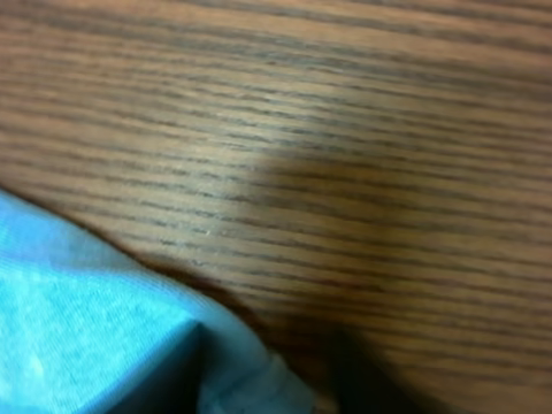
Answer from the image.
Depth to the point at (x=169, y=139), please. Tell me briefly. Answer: 9.8 centimetres, roughly.
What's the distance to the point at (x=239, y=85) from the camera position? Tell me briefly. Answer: Looks like 9.6 centimetres.
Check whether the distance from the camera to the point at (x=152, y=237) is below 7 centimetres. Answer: No.
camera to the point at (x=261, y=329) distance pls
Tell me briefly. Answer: Somewhere near 9.9 centimetres.
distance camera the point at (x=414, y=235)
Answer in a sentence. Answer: I'd estimate 9.7 centimetres.
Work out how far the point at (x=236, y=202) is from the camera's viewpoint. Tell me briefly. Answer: Around 9.8 centimetres.
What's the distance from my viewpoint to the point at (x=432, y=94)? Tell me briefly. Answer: 9.5 centimetres.
